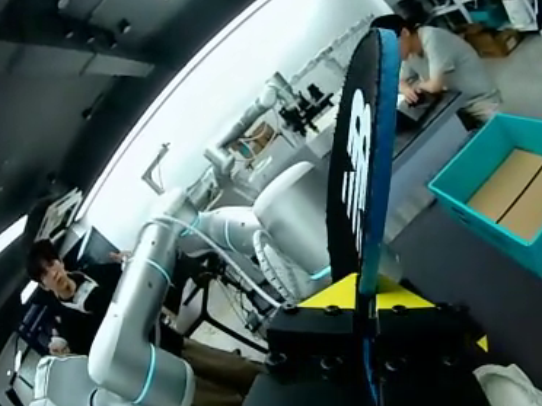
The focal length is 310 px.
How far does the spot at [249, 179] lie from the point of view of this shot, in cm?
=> 437.5 cm.
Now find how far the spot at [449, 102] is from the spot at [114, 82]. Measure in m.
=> 5.019 m.
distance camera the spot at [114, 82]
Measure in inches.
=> 173.6 in.
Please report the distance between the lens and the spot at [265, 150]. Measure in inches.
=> 180.7 in.
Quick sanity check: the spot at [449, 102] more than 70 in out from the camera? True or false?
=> False.
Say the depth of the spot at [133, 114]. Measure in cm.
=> 460.7 cm.
